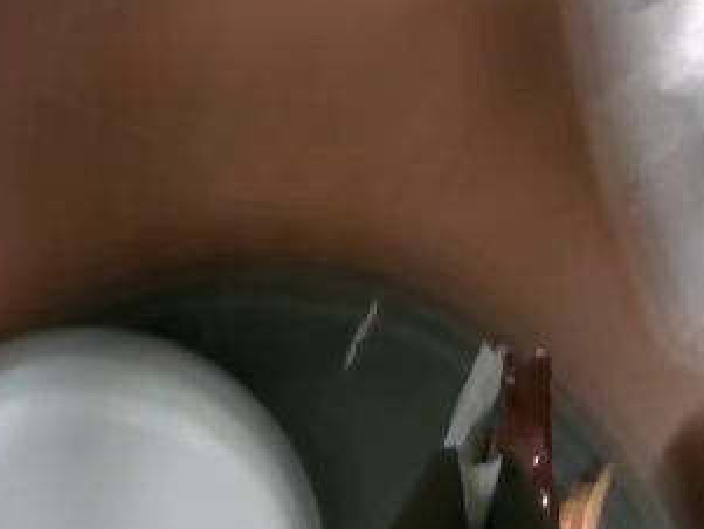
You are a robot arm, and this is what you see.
Q: I want to know how far point (45, 305) is from the camera. In millimetres, please. Roughly is fine.
A: 354mm
Q: Can you tell how far point (611, 361) is from the camera, in millimetres? Roughly is fine.
A: 305mm
Q: Estimate the distance between the camera and point (702, 174). In millimetres, please. Roughly is fine.
A: 291mm
Q: What is the distance between the camera and point (454, 216), in millimetres? Roughly is fine.
A: 319mm
Q: Estimate depth: point (557, 335). In millimetres, please. Roughly is fine.
A: 310mm
